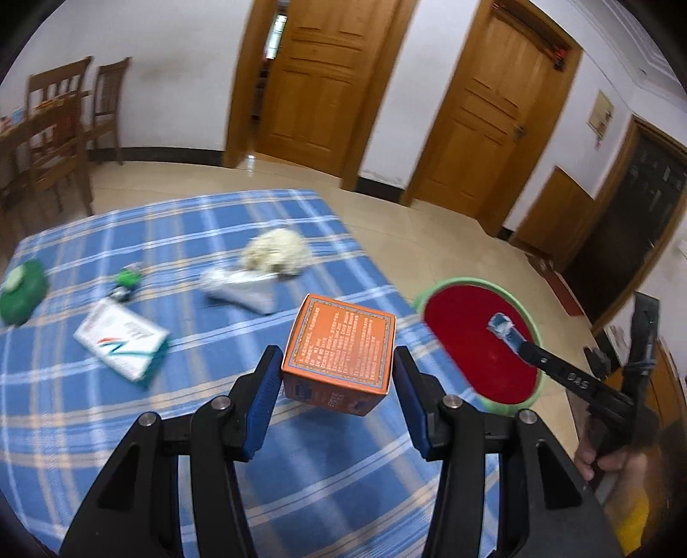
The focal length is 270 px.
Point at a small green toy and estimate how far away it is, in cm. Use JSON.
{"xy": [127, 280], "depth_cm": 20.0}
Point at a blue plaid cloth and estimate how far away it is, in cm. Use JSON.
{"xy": [332, 483], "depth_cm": 14.8}
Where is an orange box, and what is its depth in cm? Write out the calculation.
Position in the image: (337, 355)
Opposite edges: (288, 342), (390, 369)
Span in the image = √((390 − 288)² + (369 − 342)²) = 106 px
True span ≈ 4.7 cm
Depth = focal length × true span ÷ span in the image = 270 × 4.7 ÷ 106 = 12.0 cm
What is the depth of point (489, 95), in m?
1.383
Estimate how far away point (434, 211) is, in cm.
199.0
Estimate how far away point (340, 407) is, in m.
0.125
